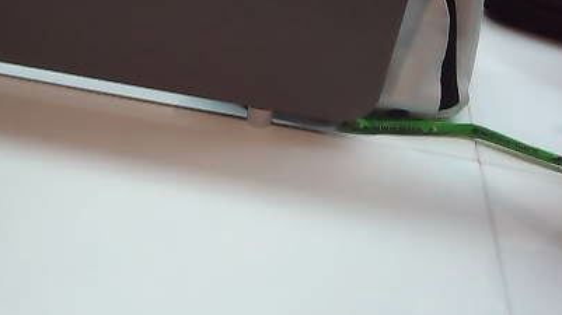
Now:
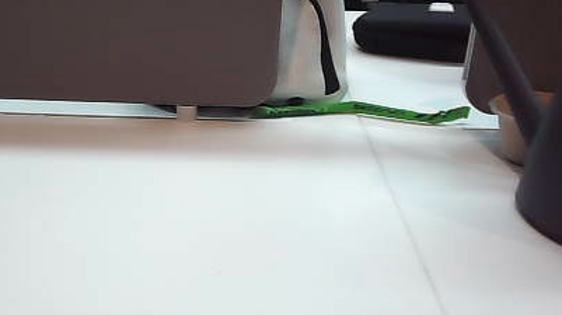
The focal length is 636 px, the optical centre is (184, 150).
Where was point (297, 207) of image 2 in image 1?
out of view
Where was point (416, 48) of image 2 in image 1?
[559, 28]
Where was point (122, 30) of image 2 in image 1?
[195, 12]
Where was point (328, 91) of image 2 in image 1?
[443, 106]
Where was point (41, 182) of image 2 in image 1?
[71, 219]
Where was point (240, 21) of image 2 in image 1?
[347, 23]
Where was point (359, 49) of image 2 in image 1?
[485, 16]
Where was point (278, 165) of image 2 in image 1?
[364, 228]
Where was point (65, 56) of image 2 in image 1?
[121, 33]
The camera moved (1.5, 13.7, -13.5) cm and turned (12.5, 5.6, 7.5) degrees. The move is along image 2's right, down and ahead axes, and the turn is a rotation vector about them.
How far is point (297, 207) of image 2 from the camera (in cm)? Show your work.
In image 1: out of view, so can't triangulate
Depth by eye ≈ 53.8 cm
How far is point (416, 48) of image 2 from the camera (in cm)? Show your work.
In image 1: (559, 28)
Lens distortion: small
Without the rotation = (559, 28) rotated by (-12.5, -5.6, -7.5) degrees = (463, 130)
Parallax in y = 130 − 48 = 82 px
Pixels from centre = 130 − 150 = -20 px
Depth = (focal length × move down − pixels from centre × move ahead) / parallax = (636 × 13.7 − (-20) × (-13.5)) / 82 = (8713.2 − 270) / 82 = 8443.2 / 82 = 103.0 cm
